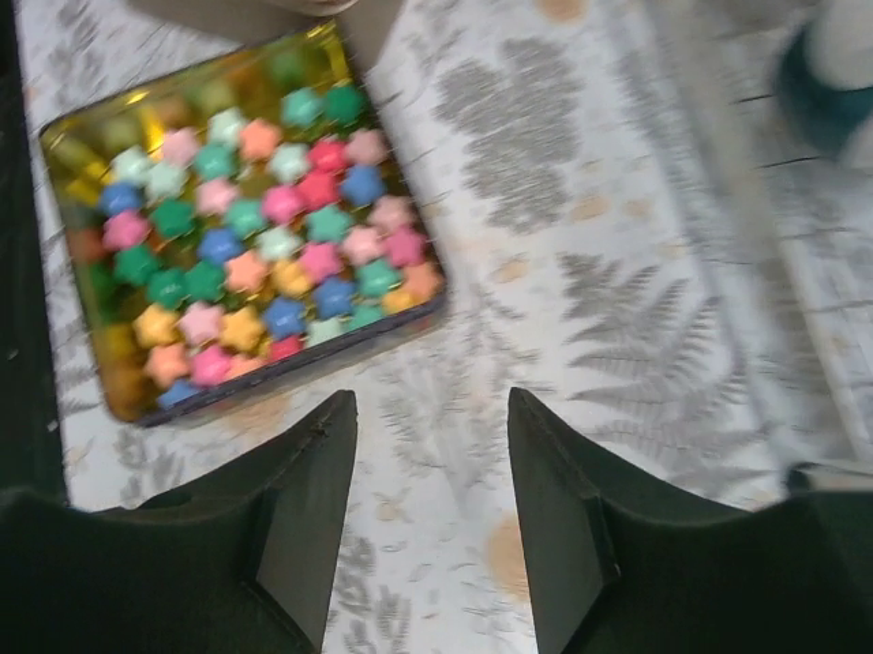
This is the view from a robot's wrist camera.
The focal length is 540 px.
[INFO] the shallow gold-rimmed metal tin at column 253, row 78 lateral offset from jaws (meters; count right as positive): -0.103
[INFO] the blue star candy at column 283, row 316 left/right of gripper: left
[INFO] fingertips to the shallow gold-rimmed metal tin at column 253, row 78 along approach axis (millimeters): 220
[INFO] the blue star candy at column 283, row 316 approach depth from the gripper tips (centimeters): 10.9
